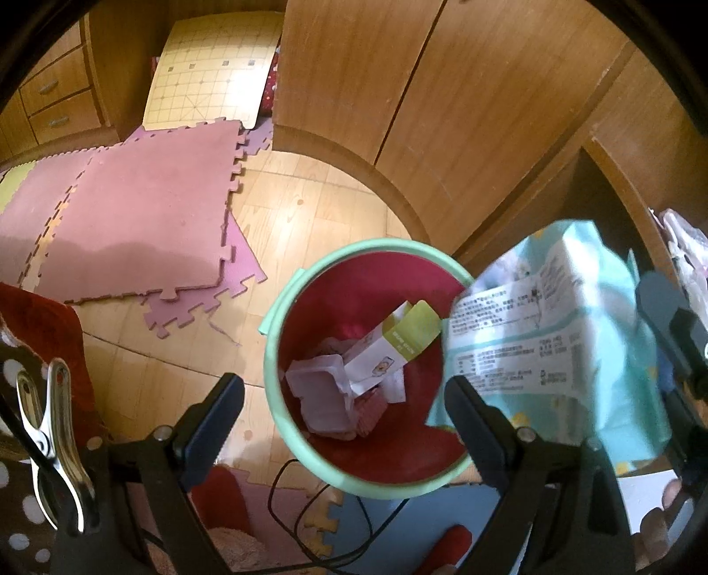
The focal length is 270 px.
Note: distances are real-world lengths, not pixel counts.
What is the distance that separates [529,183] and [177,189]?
70.3 centimetres

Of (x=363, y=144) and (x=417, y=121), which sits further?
(x=363, y=144)

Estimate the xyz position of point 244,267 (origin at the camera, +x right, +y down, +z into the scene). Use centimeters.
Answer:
(-19.3, -7.1, 50.8)

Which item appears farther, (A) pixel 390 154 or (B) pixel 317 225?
(B) pixel 317 225

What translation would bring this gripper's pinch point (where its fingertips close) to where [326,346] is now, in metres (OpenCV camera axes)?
(-0.027, 0.036, 0.308)

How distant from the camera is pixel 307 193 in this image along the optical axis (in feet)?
2.041

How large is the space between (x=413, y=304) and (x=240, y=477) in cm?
39.4

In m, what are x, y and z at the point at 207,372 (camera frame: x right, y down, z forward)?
(-0.236, 0.121, 0.424)

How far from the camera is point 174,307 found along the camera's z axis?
0.445m

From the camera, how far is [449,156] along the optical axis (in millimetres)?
375

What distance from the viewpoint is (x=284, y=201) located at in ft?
1.969

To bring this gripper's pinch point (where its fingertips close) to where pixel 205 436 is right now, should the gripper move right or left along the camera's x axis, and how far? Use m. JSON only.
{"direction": "left", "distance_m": 0.045}

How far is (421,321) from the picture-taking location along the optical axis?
1.057 feet

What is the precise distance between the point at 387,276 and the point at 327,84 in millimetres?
445

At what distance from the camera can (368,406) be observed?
1.370ft

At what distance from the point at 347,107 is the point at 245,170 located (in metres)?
0.310

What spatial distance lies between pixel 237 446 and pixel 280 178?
0.602 m

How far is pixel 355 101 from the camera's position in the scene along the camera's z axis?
0.442 metres

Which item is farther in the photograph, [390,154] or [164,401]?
[390,154]

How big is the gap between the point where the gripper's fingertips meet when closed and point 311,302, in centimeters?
18.3

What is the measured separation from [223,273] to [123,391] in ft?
1.018

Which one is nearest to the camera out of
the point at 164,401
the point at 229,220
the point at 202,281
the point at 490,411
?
the point at 490,411

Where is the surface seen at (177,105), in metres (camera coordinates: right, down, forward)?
(-0.546, -0.655, 0.594)

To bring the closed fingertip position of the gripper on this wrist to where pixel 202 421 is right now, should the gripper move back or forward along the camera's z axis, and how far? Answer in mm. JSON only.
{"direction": "back", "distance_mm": 55}

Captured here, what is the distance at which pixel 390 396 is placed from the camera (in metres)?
0.439

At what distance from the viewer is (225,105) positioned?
2.053 ft

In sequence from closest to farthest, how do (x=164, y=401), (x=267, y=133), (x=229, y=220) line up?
(x=164, y=401), (x=229, y=220), (x=267, y=133)
